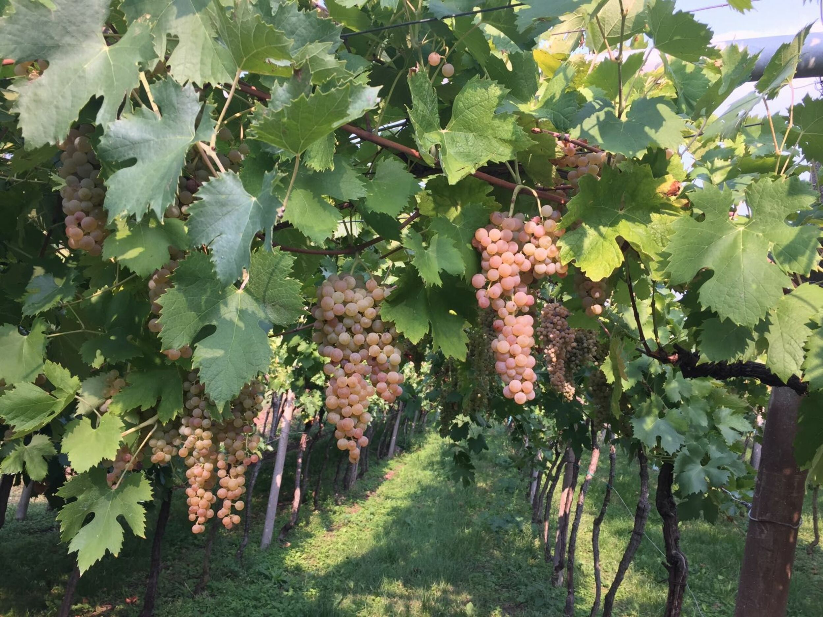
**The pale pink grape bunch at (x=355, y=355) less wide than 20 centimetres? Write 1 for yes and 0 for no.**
1

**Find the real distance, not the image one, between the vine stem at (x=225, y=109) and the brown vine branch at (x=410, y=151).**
22.3 centimetres

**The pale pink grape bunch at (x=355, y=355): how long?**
21.7 centimetres

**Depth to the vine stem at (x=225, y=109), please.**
73.9 centimetres

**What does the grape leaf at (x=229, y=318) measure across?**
15.7 centimetres

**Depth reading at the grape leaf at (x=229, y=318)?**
79.4 centimetres

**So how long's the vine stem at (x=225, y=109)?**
8.6 centimetres

